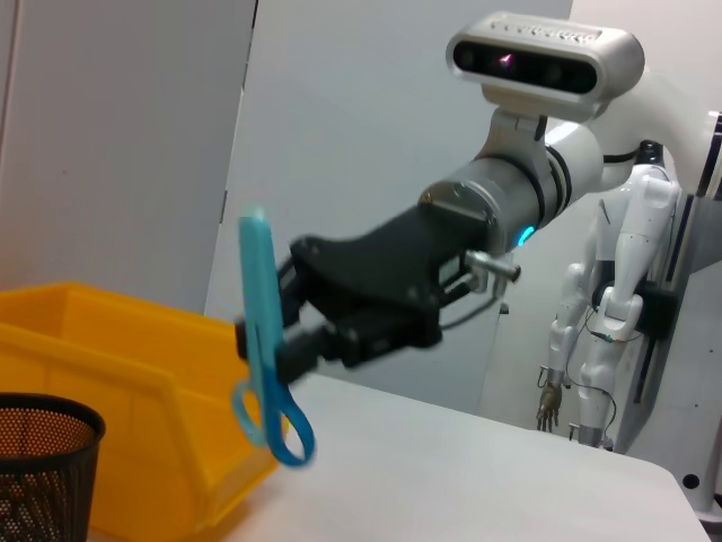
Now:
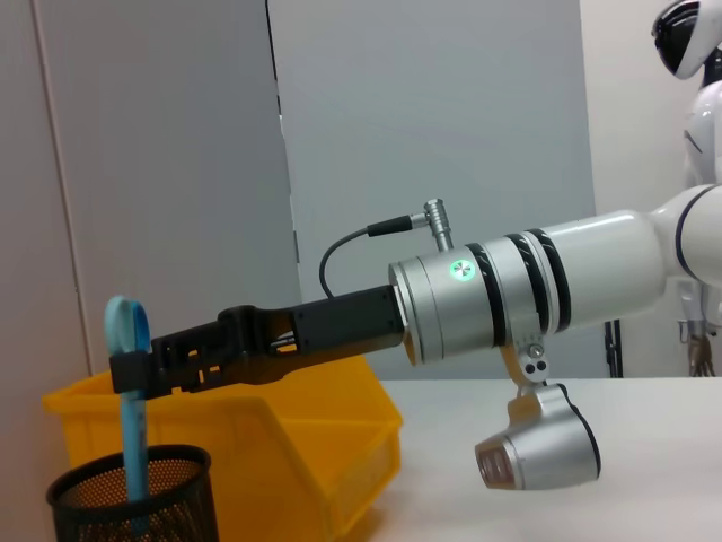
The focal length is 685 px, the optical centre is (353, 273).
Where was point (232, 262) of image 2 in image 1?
[158, 208]
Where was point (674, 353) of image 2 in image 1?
[528, 394]
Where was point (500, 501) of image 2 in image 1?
[364, 519]
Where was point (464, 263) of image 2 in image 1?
moved
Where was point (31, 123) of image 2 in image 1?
out of view
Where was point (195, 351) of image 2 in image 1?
moved
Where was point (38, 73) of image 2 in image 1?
out of view
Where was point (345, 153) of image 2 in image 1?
[299, 130]
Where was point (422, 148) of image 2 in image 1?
[374, 150]
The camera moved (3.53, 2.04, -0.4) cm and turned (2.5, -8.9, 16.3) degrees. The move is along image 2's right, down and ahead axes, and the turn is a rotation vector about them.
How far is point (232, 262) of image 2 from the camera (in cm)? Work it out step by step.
Match in image 1: (158, 208)
Lens distortion: small
Without the rotation = (158, 208) rotated by (-2.5, 8.9, -16.3) degrees = (262, 280)
Shift in x = 262 - 232 = 30 px
Pixels from centre = 262 - 353 = -91 px
Depth = (focal length * move right - pixels from centre * move ahead) / shift = (685 * 3.53 - (-91) * (-0.4)) / 30 = (2418.05 - 36.4) / 30 = 2381.65 / 30 = 79.4 cm
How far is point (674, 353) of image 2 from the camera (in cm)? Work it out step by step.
Match in image 1: (528, 394)
Lens distortion: small
Without the rotation = (528, 394) rotated by (-2.5, 8.9, -16.3) degrees = (681, 359)
Shift in x = 681 - 674 = 7 px, too small to triangulate
Estimated depth: about 248.1 cm
